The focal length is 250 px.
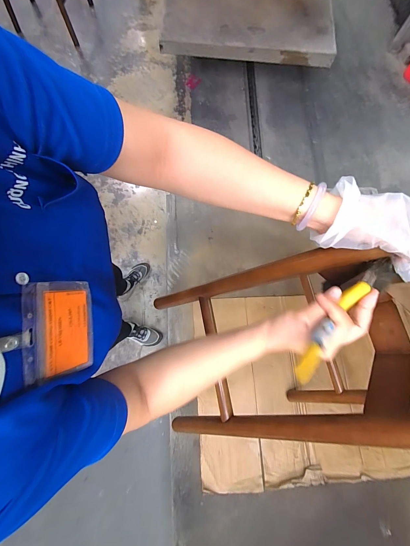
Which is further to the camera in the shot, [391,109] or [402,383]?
[391,109]

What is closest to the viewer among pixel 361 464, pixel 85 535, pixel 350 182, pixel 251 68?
pixel 350 182

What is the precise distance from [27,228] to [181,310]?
817 millimetres

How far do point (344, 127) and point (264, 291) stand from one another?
1756mm

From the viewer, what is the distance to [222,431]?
1.869 ft

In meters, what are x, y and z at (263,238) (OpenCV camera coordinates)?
(0.263, -0.156, 1.121)

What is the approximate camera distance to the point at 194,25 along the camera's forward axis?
1429mm

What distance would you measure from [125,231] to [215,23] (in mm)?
1337

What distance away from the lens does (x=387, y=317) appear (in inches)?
15.84

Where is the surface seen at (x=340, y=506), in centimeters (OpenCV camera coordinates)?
(50.2, 86.8, 92.7)

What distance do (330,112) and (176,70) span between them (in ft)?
4.137

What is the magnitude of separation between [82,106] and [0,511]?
346mm

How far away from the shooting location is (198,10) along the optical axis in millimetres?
1456

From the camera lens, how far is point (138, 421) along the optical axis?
368 mm

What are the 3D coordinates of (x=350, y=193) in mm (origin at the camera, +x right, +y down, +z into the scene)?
(185, -101, 318)

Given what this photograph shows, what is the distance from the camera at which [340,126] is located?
1.973 m

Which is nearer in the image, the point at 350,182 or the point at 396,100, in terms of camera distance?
the point at 350,182

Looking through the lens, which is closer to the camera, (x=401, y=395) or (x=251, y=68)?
(x=401, y=395)

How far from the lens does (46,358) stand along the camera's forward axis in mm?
243

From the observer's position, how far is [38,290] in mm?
240

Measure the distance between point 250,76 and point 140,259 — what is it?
5.260 ft

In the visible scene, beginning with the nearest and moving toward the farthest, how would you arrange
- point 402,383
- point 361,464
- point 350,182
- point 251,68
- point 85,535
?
1. point 350,182
2. point 402,383
3. point 361,464
4. point 85,535
5. point 251,68

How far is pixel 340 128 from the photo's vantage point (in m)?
1.976
